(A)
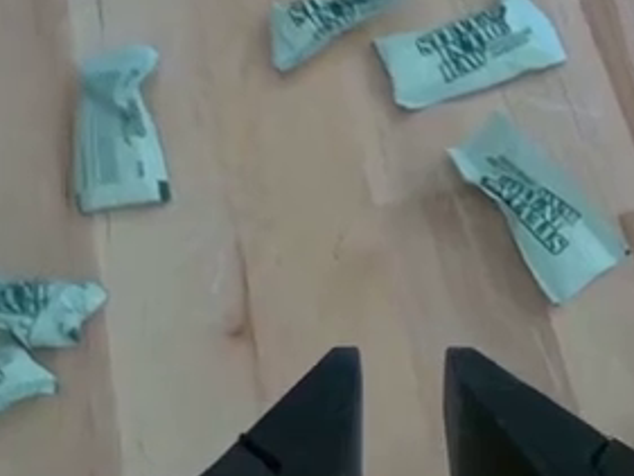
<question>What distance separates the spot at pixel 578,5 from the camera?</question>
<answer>25.5 centimetres</answer>
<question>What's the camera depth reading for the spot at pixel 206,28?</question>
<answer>26.4 centimetres</answer>
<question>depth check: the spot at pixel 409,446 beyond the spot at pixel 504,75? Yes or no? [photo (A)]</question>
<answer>no</answer>
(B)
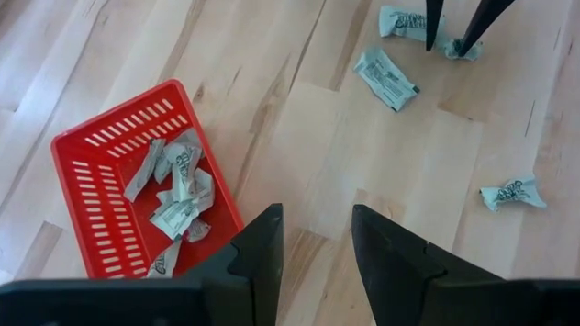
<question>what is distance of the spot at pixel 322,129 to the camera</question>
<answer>27.1 centimetres</answer>
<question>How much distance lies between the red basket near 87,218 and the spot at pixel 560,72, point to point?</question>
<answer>41.5 centimetres</answer>
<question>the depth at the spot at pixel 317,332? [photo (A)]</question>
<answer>22.3 centimetres</answer>
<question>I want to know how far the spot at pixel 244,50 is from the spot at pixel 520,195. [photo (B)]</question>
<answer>27.6 centimetres</answer>
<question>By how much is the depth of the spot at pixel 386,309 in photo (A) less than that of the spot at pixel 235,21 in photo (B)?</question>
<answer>8.1 centimetres</answer>
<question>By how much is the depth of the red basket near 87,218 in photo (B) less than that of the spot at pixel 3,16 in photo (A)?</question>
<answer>5.0 centimetres</answer>
